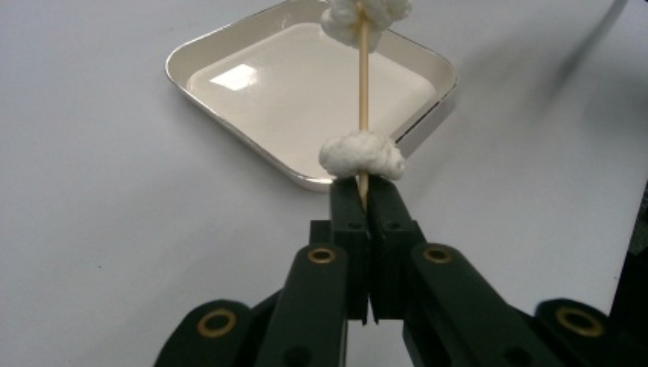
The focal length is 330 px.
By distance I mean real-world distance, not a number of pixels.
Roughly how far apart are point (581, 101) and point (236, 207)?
0.860 ft

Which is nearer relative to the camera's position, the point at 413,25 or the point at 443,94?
the point at 443,94

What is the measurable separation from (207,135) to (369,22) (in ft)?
0.390

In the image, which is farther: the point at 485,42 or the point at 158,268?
the point at 485,42

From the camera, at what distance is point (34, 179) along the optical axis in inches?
6.57

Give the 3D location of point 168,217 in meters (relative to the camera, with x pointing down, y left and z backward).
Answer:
(0.017, 0.076, -0.161)

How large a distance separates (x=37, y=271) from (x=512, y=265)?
0.707ft

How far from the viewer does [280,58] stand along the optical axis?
24.4cm

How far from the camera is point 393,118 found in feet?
0.708

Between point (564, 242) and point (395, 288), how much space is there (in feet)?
0.491

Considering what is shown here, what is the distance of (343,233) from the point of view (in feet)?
0.242

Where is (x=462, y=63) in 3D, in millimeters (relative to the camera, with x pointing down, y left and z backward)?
(-97, -112, -267)

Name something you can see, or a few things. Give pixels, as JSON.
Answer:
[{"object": "thin wooden skewer", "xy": [364, 84]}]

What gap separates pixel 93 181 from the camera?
0.170 meters

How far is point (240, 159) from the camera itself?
186 millimetres

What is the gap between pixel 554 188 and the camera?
7.61 inches

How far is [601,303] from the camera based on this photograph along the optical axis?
0.503ft

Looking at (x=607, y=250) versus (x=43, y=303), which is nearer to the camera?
(x=43, y=303)
